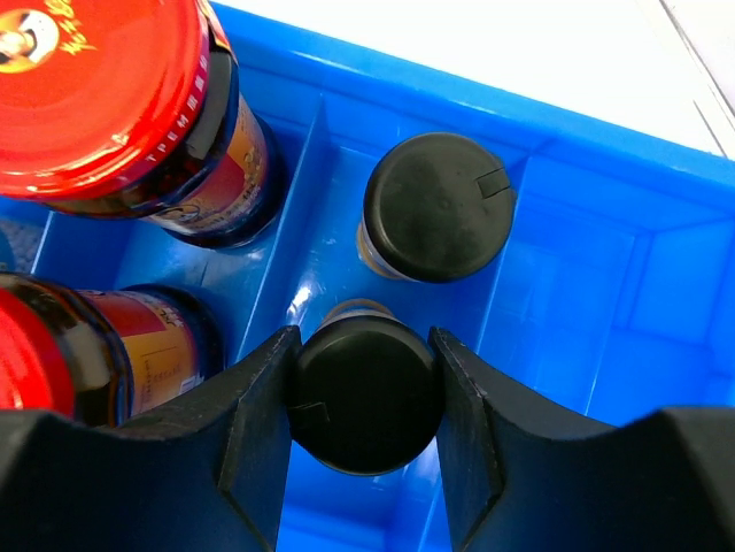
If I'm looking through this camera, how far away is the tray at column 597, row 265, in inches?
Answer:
8.9 inches from the camera.
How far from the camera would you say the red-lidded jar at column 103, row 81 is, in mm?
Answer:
The red-lidded jar at column 103, row 81 sits about 88 millimetres away.
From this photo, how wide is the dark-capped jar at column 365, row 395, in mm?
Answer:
About 39 millimetres across.
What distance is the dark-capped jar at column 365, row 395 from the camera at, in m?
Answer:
I'd say 0.109 metres.
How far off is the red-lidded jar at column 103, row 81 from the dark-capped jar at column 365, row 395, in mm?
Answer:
Close to 87 millimetres.
